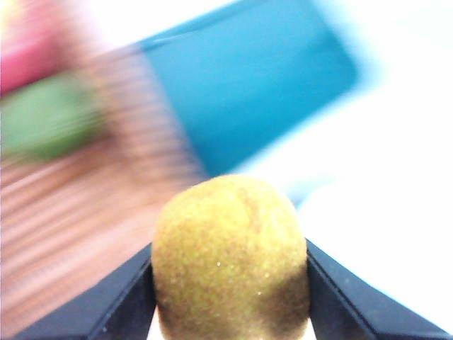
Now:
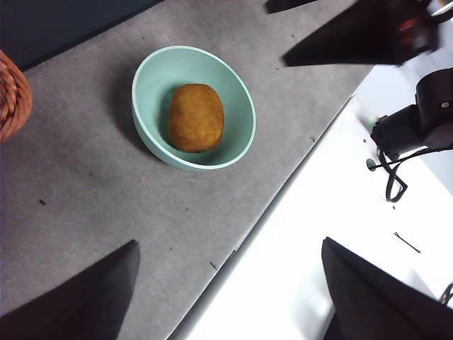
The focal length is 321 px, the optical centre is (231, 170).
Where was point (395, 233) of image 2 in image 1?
out of view
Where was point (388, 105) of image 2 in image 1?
out of view
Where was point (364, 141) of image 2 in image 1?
out of view
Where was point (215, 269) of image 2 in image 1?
out of view
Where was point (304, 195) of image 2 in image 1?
out of view
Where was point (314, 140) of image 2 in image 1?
out of view
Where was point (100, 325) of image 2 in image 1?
on the gripper
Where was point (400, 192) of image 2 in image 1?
out of view
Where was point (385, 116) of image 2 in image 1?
out of view
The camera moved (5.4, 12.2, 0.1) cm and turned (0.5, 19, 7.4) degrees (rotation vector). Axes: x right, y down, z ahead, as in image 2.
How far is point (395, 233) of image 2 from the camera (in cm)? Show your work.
Same point in image 1: out of view, so can't triangulate
Depth ~ 45.2 cm
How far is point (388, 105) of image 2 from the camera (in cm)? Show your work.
Same point in image 1: out of view, so can't triangulate
Depth ~ 53.9 cm
